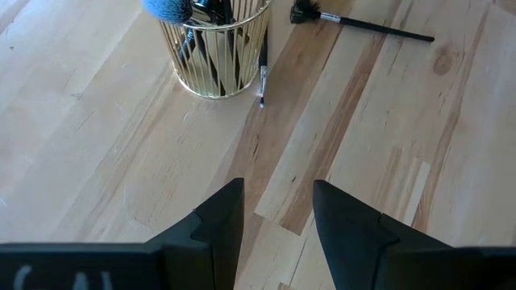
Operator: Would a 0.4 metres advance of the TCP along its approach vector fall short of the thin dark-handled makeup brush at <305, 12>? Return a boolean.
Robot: False
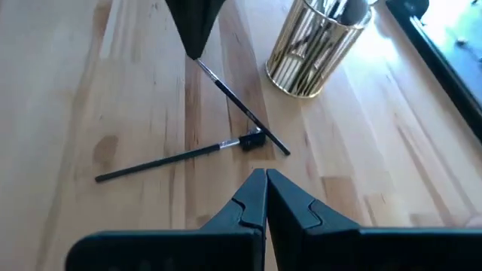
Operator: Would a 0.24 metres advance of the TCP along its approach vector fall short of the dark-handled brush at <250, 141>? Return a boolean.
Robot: False
